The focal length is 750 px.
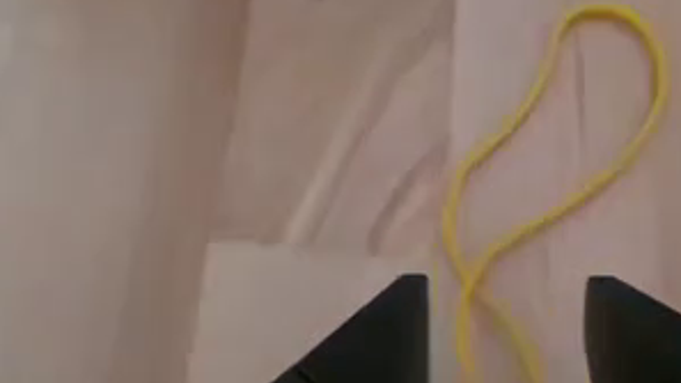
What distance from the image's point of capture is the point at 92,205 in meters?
0.16

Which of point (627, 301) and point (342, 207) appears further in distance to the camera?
point (342, 207)

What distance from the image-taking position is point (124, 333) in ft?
0.48

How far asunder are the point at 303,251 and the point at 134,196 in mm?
37

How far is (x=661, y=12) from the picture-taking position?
6.66 inches

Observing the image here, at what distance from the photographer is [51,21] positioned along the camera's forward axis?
174mm

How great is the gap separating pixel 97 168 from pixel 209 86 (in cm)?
2.9

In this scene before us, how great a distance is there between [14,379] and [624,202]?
124 millimetres

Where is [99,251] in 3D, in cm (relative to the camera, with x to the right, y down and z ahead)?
(-4.7, 1.2, 15.4)

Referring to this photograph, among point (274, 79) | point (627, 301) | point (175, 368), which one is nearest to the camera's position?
point (627, 301)

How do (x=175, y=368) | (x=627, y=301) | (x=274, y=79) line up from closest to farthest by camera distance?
(x=627, y=301), (x=175, y=368), (x=274, y=79)

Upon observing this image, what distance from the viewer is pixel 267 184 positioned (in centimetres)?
15.7

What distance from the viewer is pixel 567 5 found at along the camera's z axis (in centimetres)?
17.1

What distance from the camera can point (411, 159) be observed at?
0.518 feet

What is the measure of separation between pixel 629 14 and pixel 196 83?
101 mm

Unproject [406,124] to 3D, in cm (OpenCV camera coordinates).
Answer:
(1.5, -1.4, 16.1)

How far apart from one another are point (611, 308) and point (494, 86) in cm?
8.4

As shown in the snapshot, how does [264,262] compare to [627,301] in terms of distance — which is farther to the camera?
[264,262]

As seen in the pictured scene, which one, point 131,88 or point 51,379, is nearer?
point 51,379

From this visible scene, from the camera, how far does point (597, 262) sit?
0.15 meters

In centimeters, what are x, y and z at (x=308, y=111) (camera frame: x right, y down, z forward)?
(-0.6, -1.7, 16.3)

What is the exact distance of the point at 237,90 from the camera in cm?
16.6

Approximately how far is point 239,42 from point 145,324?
0.211ft
